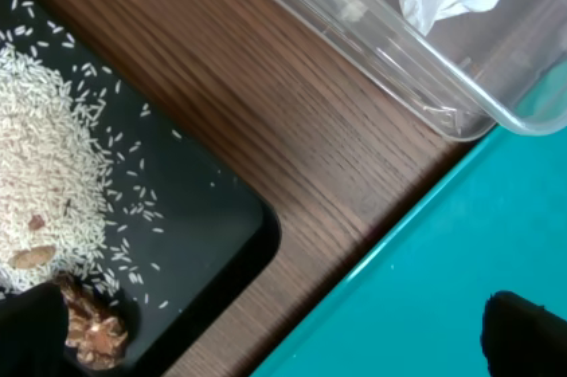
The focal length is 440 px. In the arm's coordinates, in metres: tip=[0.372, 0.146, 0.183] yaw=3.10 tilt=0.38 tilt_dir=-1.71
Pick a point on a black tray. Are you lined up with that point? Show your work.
Black tray: at (211, 252)
Spot straight below the gripper: (264, 183)
Error right in the image ≈ -0.034 m
Error up in the image ≈ -0.046 m
Image right, in the arm's axes = (cos(yaw), sin(yaw)) = (cos(3.10), sin(3.10)) = (-0.999, 0.042)
Image up, in the arm's axes = (-sin(yaw), cos(yaw)) = (-0.042, -0.999)
Move = error right * image right + error up * image up = -0.034 * (-0.999, 0.042) + (-0.046) * (-0.042, -0.999) = (0.036, 0.045) m
Target = tip + move = (0.372, 0.146) + (0.036, 0.045) = (0.408, 0.191) m
Distance to move = sqrt(0.036^2 + 0.045^2) = 0.058 m
Lined up (within 0.02 m)? 0.058 >= 0.02, so no
